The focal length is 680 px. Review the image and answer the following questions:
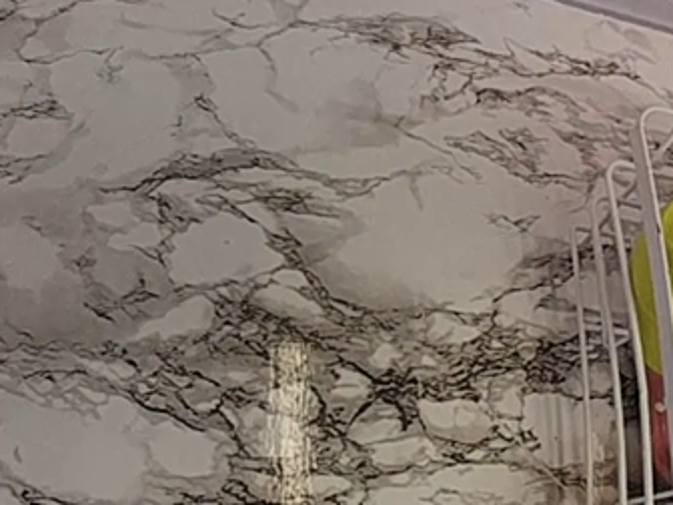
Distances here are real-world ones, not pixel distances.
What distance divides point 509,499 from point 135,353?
196 millimetres

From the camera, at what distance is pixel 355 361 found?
33.1 cm

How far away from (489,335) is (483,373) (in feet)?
0.073

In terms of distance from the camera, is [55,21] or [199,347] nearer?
[199,347]

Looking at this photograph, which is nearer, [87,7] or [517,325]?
[517,325]

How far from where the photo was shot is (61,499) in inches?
10.63

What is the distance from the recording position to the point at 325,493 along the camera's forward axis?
298 millimetres

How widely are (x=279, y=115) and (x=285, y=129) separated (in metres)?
0.010

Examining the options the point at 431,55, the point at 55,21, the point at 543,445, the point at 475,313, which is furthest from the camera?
the point at 431,55

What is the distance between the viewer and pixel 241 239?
0.347 m

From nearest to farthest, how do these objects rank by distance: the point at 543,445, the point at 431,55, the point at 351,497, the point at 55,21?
the point at 351,497 → the point at 543,445 → the point at 55,21 → the point at 431,55

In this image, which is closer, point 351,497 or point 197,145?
point 351,497

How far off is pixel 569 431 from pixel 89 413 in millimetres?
244

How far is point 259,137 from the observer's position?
0.378 meters

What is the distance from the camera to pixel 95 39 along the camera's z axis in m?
0.385

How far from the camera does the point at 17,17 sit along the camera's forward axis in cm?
38.0

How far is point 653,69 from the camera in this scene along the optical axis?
49.8 centimetres

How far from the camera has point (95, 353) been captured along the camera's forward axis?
30.4cm

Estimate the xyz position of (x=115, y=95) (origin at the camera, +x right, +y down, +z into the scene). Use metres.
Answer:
(-0.128, -0.090, 0.369)

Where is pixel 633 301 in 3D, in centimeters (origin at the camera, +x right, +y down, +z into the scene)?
(13.6, 2.2, 28.9)

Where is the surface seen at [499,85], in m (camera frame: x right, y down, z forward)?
(0.110, -0.114, 0.441)

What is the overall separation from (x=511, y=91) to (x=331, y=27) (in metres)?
0.129

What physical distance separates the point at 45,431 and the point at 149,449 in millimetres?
49
